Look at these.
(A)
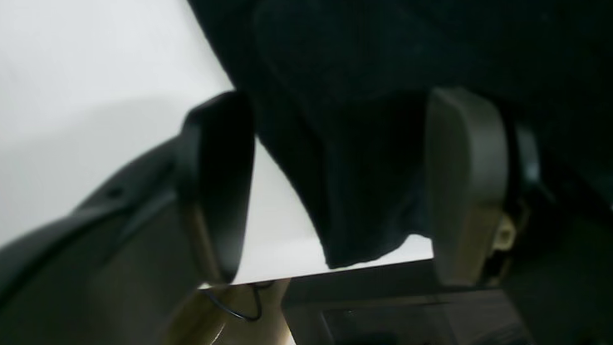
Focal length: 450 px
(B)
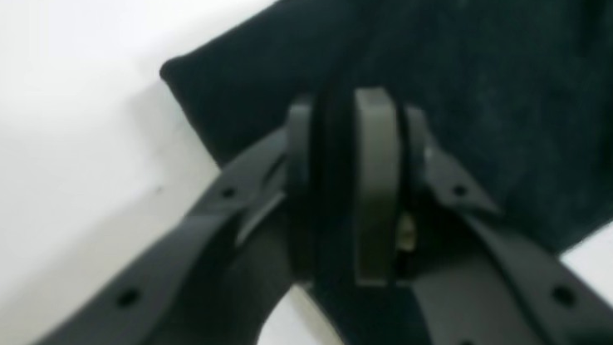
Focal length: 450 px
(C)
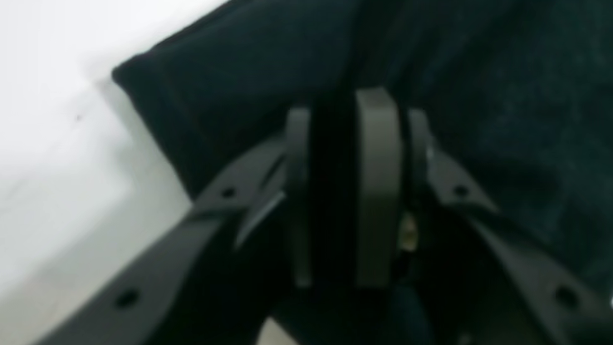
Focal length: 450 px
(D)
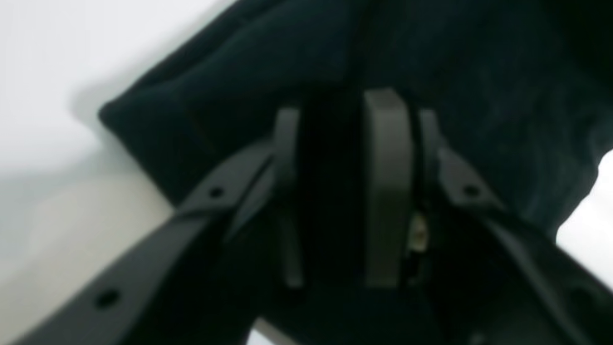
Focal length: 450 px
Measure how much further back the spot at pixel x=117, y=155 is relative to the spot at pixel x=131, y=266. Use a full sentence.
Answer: The spot at pixel x=117, y=155 is farther from the camera than the spot at pixel x=131, y=266 by 0.044 m.
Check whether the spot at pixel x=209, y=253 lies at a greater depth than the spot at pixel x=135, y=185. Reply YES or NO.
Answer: NO
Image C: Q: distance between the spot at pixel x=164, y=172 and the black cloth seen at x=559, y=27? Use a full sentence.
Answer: The actual distance between the spot at pixel x=164, y=172 and the black cloth seen at x=559, y=27 is close to 0.123 m.
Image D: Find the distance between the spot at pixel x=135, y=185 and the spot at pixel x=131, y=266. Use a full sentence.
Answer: Measured in 3D, the distance from the spot at pixel x=135, y=185 to the spot at pixel x=131, y=266 is 0.048 m.
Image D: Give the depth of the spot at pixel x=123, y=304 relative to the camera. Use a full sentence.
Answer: Seen from the camera, the spot at pixel x=123, y=304 lies at a depth of 0.063 m.
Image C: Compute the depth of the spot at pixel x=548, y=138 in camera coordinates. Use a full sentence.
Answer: The photo places the spot at pixel x=548, y=138 at a depth of 0.132 m.
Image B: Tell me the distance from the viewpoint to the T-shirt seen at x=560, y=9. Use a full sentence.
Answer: Measured from the camera, the T-shirt seen at x=560, y=9 is 0.144 m away.
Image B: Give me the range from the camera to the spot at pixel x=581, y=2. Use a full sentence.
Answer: The spot at pixel x=581, y=2 sits 0.145 m from the camera.
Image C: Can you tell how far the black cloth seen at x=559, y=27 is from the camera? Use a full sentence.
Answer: In camera coordinates, the black cloth seen at x=559, y=27 has a depth of 0.131 m.
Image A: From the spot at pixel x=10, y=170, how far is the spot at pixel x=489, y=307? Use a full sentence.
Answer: In the real scene, the spot at pixel x=10, y=170 and the spot at pixel x=489, y=307 are separated by 0.462 m, point to point.
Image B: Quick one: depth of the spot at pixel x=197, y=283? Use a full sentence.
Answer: From the lens, the spot at pixel x=197, y=283 is about 0.070 m away.
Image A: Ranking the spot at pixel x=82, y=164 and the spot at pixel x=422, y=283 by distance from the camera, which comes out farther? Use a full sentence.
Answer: Given the spot at pixel x=82, y=164 and the spot at pixel x=422, y=283, the farther one from the lens is the spot at pixel x=422, y=283.
